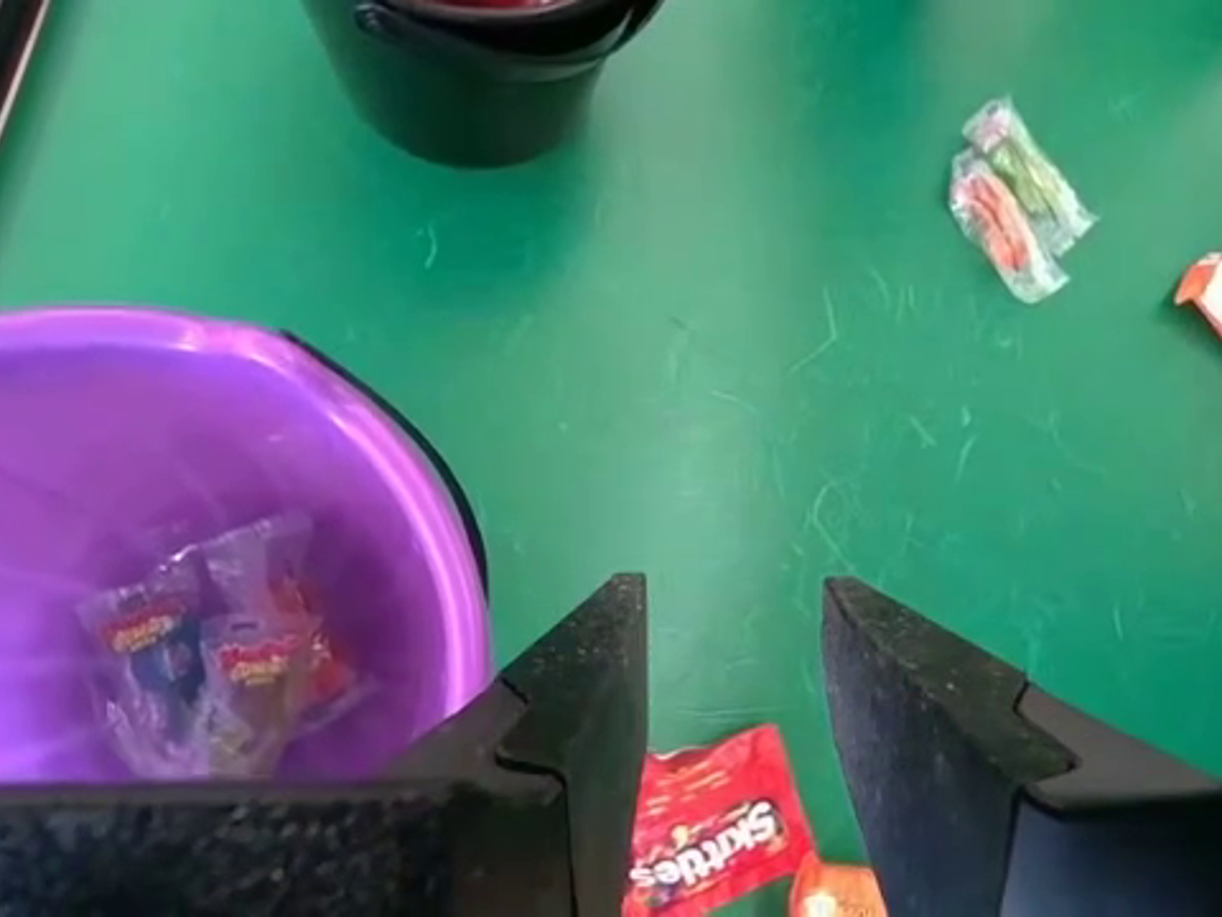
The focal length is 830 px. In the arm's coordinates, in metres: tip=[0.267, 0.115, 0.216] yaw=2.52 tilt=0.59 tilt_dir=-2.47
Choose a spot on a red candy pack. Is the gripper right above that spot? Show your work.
Red candy pack: at (721, 829)
Where the gripper would land: (591, 635)
Gap right in the image ≈ 0.048 m
Gap up in the image ≈ -0.071 m
Image right, in the arm's axes = (cos(yaw), sin(yaw)) = (cos(2.52), sin(2.52)) = (-0.813, 0.582)
Image up, in the arm's axes = (-sin(yaw), cos(yaw)) = (-0.582, -0.813)
Move = gap right × image right + gap up × image up = 0.048 × (-0.813, 0.582) + (-0.071) × (-0.582, -0.813) = (0.002, 0.086) m
Target = tip + move = (0.267, 0.115) + (0.002, 0.086) = (0.269, 0.201) m
Length of the move = √(0.002² + 0.086²) = 0.086 m
Lined up (within 0.02 m)? 0.086 ≥ 0.02, so no
